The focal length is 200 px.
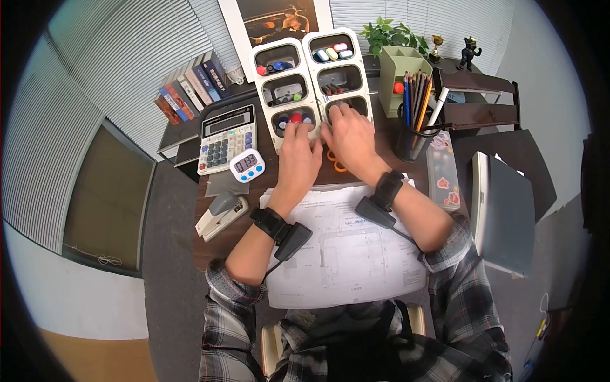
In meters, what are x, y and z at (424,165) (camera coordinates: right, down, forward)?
(0.259, -0.040, 0.342)

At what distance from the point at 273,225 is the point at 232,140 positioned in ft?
0.806

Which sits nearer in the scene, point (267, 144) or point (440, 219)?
point (440, 219)

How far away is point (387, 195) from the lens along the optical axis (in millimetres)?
278

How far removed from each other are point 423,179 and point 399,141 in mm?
91

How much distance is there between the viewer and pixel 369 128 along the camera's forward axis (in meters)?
0.307

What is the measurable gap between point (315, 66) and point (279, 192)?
0.233 m

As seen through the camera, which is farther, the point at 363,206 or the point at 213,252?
the point at 213,252

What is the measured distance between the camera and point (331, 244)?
0.311 metres

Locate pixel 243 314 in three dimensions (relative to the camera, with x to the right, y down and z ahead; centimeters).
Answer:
(-8.9, 20.6, 25.1)

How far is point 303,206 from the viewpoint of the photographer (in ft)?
1.151

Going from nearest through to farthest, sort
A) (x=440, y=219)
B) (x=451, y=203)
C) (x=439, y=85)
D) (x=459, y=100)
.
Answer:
(x=440, y=219), (x=451, y=203), (x=439, y=85), (x=459, y=100)

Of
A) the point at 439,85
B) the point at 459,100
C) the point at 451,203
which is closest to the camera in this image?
the point at 451,203

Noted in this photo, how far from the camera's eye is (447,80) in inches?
16.94

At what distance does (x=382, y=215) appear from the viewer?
0.289m

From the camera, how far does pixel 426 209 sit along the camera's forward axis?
0.244m

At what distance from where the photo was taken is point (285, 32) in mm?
707

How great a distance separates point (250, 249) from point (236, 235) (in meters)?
0.102

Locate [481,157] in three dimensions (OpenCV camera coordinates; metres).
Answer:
(0.520, -0.076, 0.368)

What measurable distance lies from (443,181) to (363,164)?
17.3 centimetres

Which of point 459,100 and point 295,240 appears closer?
point 295,240

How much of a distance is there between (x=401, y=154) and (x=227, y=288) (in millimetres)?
390

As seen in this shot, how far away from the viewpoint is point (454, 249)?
0.652 ft
